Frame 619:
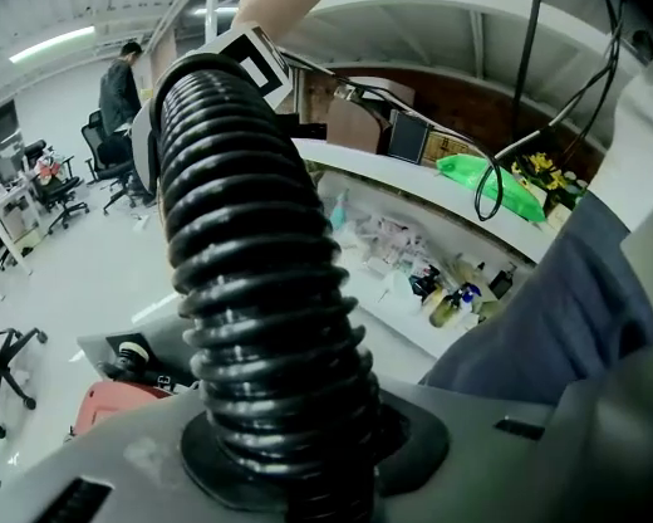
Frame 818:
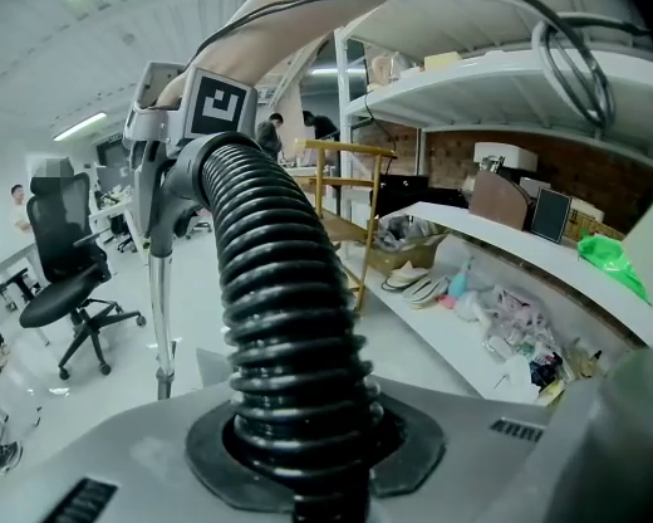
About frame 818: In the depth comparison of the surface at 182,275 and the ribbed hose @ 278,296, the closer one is the ribbed hose @ 278,296.
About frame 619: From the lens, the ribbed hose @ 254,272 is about 5.1 centimeters away.
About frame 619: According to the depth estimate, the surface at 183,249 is 5.1 centimeters from the camera.
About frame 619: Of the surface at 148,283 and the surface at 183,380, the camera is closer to the surface at 183,380.
